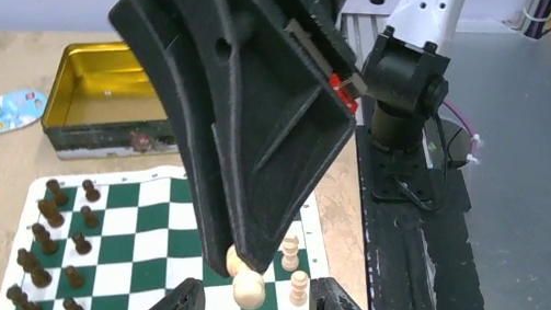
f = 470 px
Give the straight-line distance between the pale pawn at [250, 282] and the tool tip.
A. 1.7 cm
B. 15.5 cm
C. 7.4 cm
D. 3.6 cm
A
